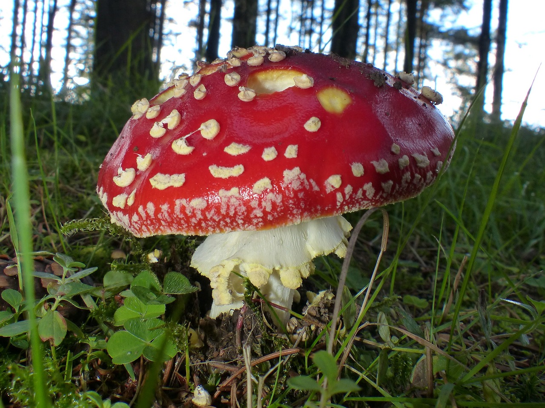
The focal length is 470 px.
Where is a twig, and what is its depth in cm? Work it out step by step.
Position in the image: (371, 281)
Endpoints: (342, 365), (385, 211)
Apparent span = √((385 - 342)² + (365 - 211)²) = 160 px
True span ≈ 5.4 cm
Depth = focal length × true span / apparent span = 470 × 5.4 / 160 = 15.9 cm
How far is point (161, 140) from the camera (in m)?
0.16
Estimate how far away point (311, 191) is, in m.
0.14
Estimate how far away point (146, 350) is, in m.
0.16
